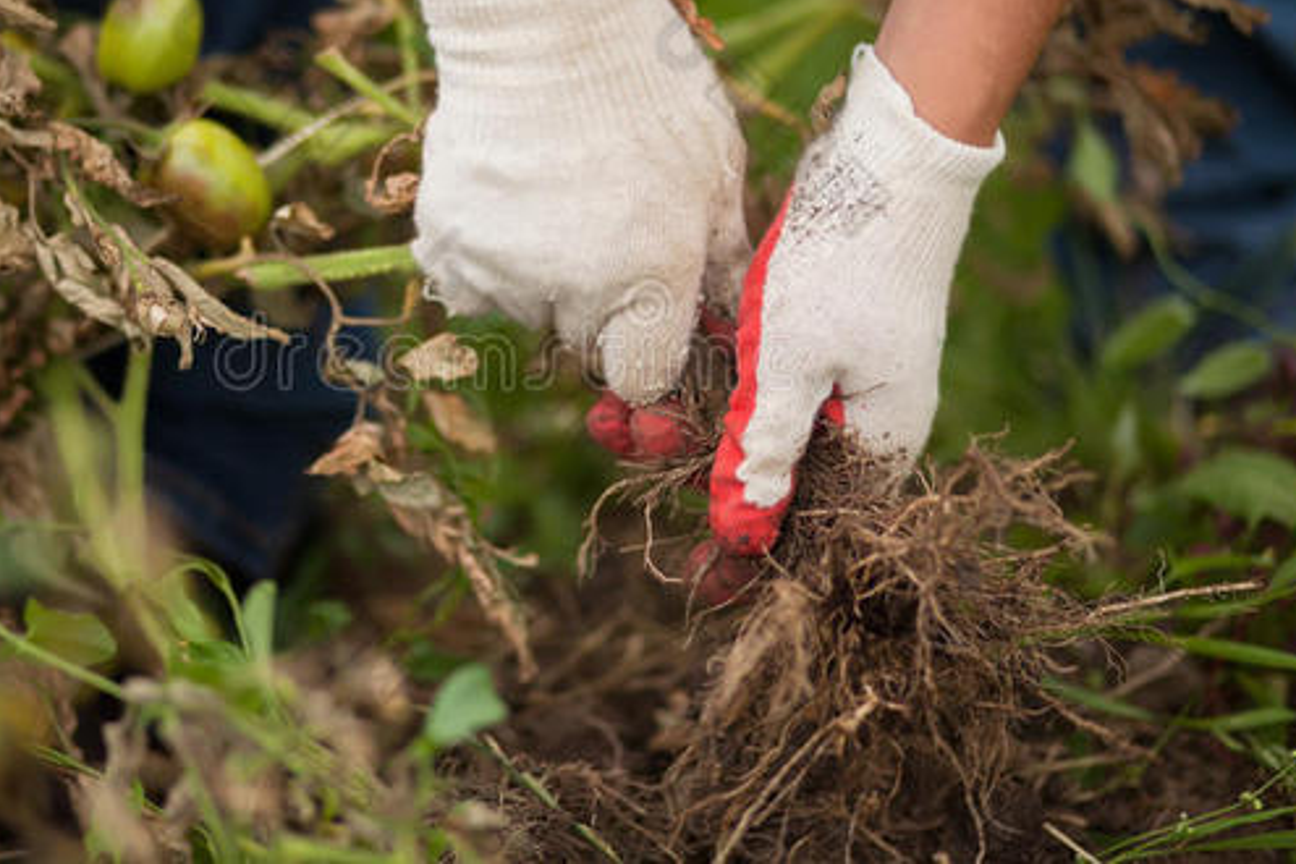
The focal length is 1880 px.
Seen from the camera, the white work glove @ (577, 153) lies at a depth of 676 millimetres.
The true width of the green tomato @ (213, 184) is 50 millimetres.
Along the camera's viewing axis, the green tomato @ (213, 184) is 721 millimetres out.
